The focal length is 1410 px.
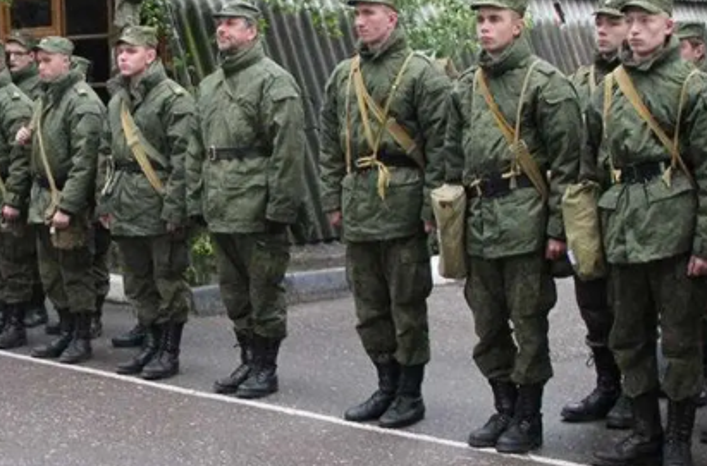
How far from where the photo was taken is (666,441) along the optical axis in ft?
22.3

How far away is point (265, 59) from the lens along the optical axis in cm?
833

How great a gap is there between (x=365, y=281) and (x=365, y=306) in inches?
5.5

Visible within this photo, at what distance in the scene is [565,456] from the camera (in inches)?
275

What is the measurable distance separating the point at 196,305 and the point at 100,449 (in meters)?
4.55

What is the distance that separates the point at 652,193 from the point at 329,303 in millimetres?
5731

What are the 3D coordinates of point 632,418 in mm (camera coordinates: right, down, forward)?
(1389, 931, 7323)

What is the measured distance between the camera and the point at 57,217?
9.16 metres

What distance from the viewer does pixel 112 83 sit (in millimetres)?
9516

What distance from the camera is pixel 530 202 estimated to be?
6.92 meters

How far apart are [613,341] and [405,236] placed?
1.22m

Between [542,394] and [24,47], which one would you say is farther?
[24,47]

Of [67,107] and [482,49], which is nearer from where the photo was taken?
[482,49]

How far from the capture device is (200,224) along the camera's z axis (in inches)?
357

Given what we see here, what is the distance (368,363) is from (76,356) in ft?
6.42

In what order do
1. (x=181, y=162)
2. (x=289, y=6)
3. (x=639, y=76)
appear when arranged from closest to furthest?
(x=639, y=76) < (x=181, y=162) < (x=289, y=6)

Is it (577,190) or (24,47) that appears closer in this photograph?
(577,190)

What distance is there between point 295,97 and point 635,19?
2.18m

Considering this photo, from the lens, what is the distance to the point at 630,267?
264 inches

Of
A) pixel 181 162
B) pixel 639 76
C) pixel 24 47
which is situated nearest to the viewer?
pixel 639 76

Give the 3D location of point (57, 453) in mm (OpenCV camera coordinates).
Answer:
(-1443, 1078, 6814)

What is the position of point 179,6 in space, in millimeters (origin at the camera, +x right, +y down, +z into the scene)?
(-1682, -2205, 13552)

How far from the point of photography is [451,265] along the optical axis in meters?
7.06
